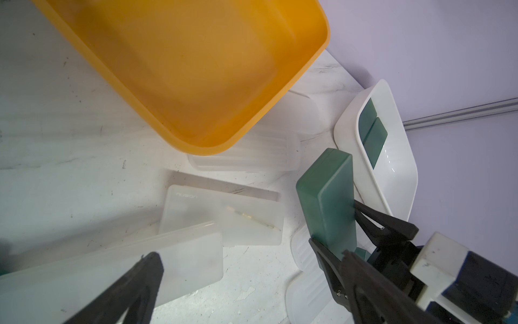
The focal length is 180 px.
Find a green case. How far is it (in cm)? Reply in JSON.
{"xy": [324, 186], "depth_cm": 19.0}
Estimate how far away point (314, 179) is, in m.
0.197
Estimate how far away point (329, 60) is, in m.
0.483
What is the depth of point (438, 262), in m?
0.146
